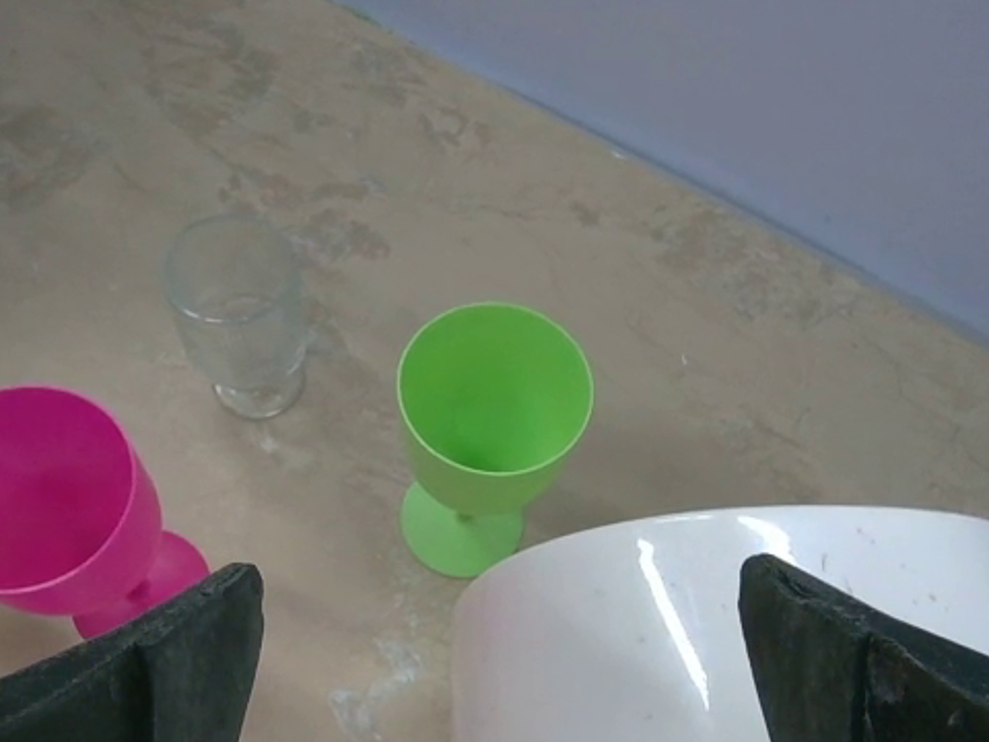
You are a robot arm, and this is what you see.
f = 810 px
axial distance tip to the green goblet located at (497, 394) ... 20.5 centimetres.
